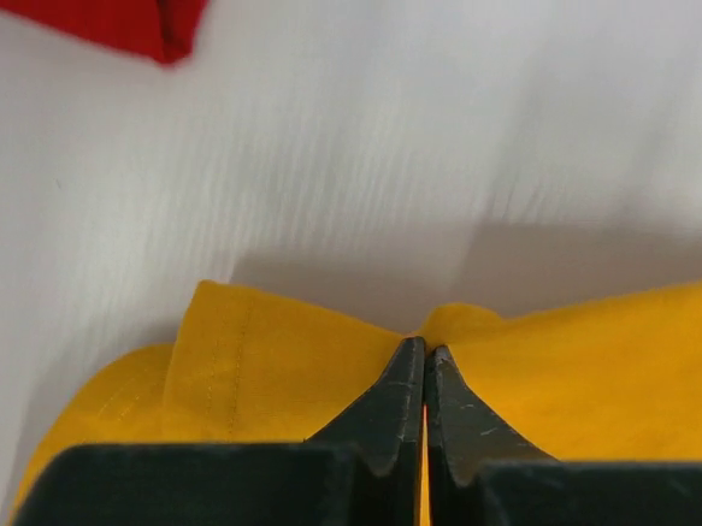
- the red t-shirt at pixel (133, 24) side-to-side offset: 8.6 cm left
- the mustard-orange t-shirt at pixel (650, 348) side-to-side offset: 9.5 cm right
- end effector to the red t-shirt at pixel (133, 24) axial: 7.6 cm
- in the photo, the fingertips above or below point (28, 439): above
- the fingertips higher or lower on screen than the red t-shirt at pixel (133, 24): lower
